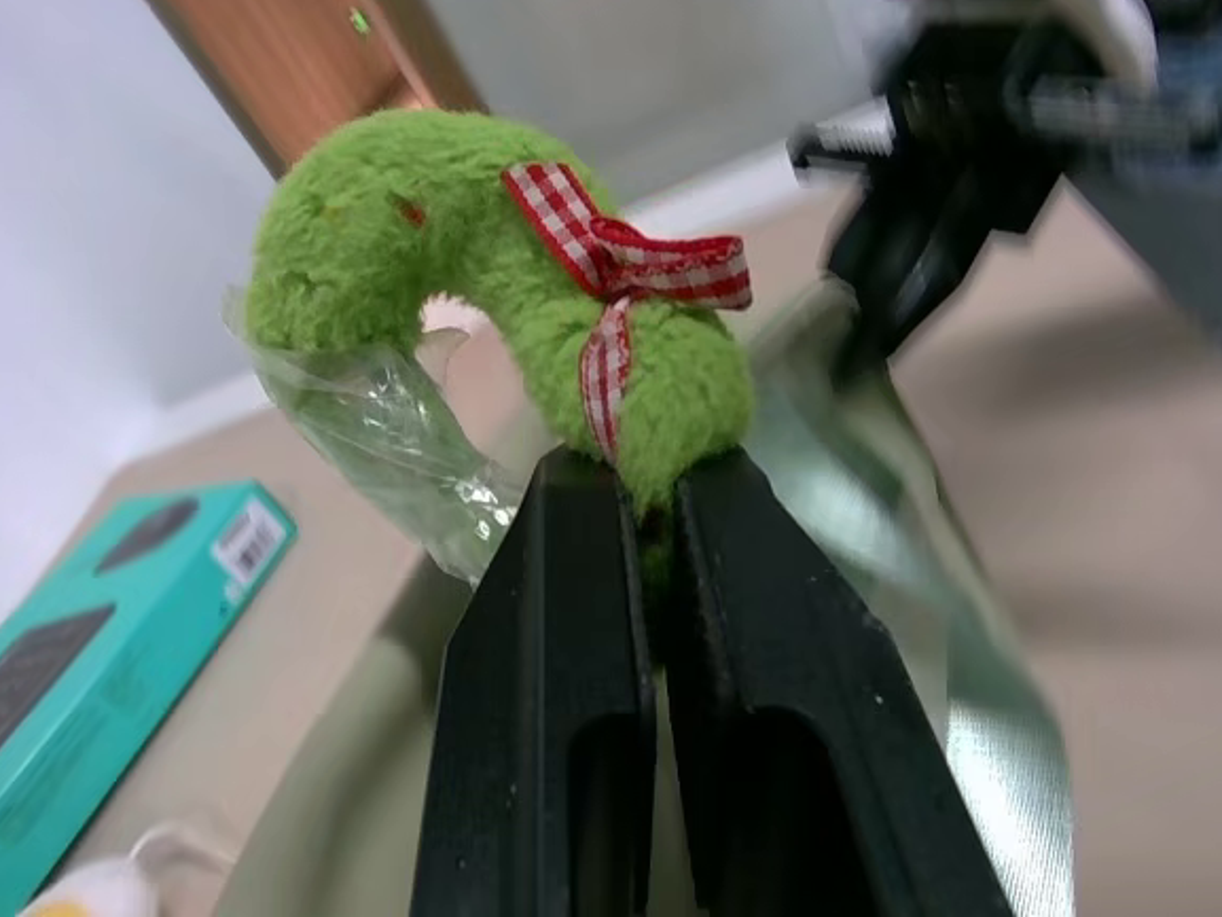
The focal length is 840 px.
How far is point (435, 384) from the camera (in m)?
0.105
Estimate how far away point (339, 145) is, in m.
0.094
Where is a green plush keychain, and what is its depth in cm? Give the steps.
Pixel: (418, 206)
Endpoints: (278, 186), (750, 390)
Apparent span = sqrt((750 - 278)^2 + (390 - 186)^2) = 514 px
Actual span: about 5.8 cm
Depth = focal length * actual span / apparent span = 840 * 5.8 / 514 = 9.5 cm
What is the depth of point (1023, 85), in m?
0.189
